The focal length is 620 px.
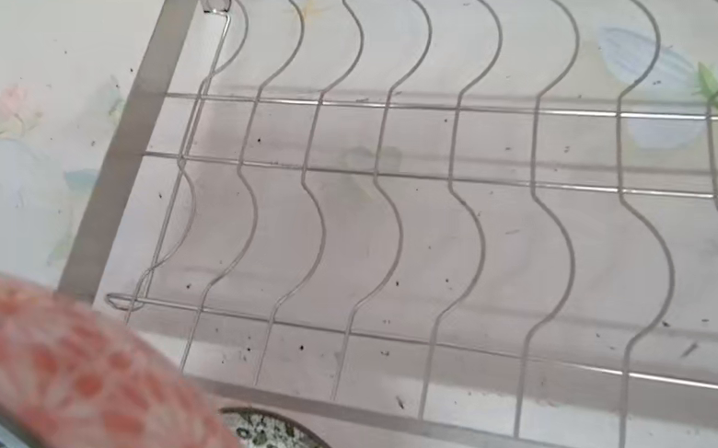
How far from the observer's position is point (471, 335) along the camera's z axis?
31.5cm

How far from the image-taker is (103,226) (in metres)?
0.313

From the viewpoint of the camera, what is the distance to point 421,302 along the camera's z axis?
1.066 feet

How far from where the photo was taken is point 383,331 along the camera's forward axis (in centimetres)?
32.2

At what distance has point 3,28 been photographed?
1.606 feet

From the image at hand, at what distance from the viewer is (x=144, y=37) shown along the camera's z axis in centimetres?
45.5

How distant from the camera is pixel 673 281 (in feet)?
1.021

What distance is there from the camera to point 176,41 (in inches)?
14.72

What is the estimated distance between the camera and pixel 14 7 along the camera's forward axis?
499 millimetres
